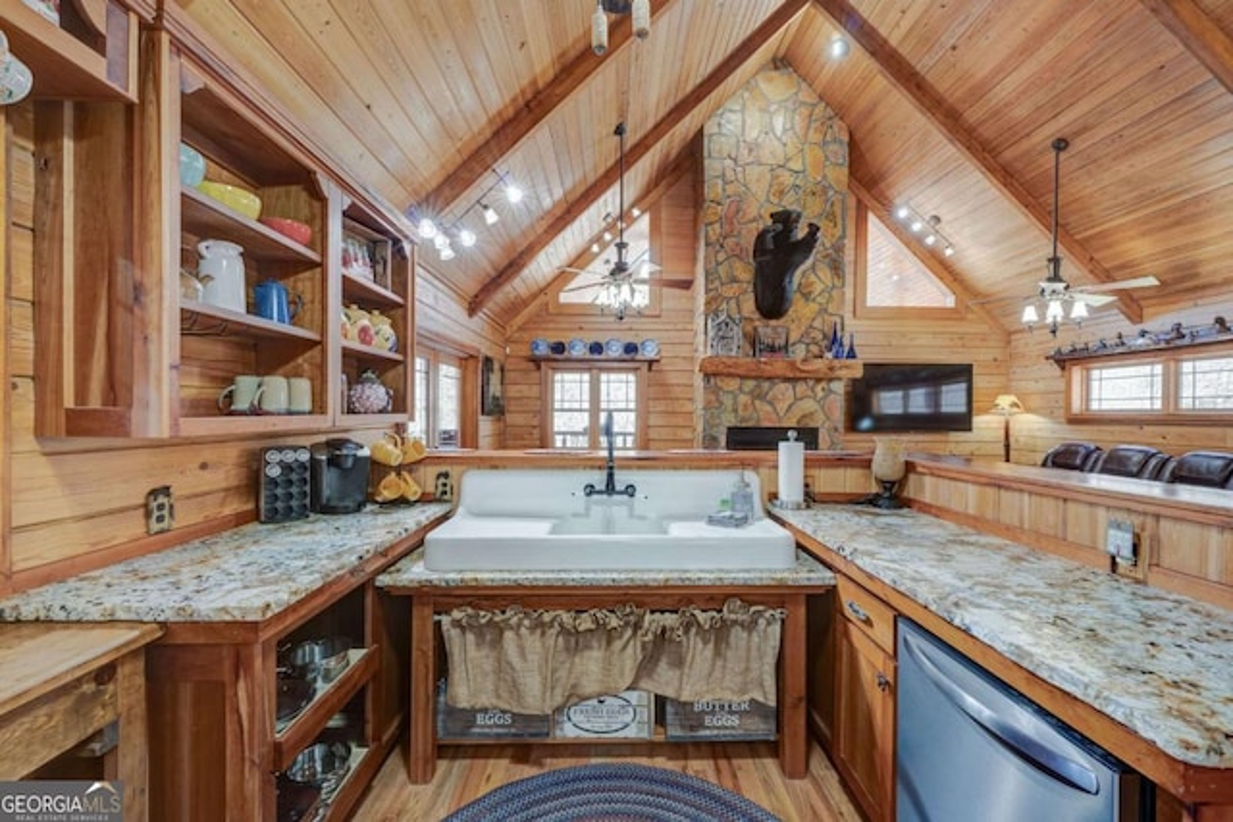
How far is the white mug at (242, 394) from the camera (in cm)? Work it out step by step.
Endpoints: (218, 395), (259, 395)
Real size ≈ 12.5 cm
Size in pixels = 259 - 218 = 41 px
Focal length ≈ 530 px
Depth = focal length * real size / size in pixels = 530 * 12.5 / 41 = 161.6 cm
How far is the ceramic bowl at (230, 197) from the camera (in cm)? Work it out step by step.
Endpoints: (201, 183), (261, 212)
Real size ≈ 18.7 cm
Size in pixels = sqrt((261 - 201)^2 + (212 - 183)^2) = 67 px
Depth = focal length * real size / size in pixels = 530 * 18.7 / 67 = 147.9 cm
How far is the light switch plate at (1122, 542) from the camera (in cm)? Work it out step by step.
Endpoints: (1122, 520), (1122, 564)
Real size ≈ 11.6 cm
Size in pixels = 564 - 520 = 44 px
Depth = focal length * real size / size in pixels = 530 * 11.6 / 44 = 139.7 cm
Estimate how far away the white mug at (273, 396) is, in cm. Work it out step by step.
Endpoints: (273, 375), (273, 414)
Real size ≈ 12.3 cm
Size in pixels = 414 - 375 = 39 px
Depth = focal length * real size / size in pixels = 530 * 12.3 / 39 = 167.2 cm
